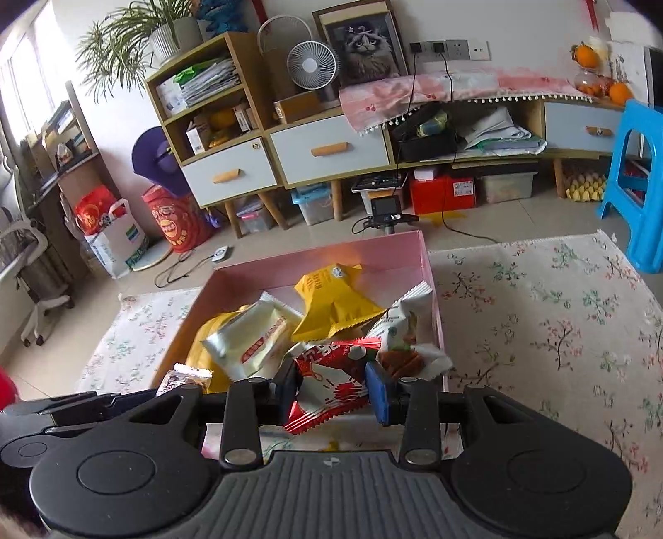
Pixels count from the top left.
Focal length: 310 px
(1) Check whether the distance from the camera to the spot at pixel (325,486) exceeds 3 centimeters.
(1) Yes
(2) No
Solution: (1) Yes
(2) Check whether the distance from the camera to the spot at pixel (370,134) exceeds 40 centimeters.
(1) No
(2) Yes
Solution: (2) Yes
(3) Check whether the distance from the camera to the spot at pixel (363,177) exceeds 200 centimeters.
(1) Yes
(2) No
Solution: (2) No
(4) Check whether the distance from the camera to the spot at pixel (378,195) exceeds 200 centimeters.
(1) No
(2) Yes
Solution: (1) No
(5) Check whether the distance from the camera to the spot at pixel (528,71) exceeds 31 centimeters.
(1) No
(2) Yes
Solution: (2) Yes
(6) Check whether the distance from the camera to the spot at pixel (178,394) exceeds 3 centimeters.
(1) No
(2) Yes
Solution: (2) Yes
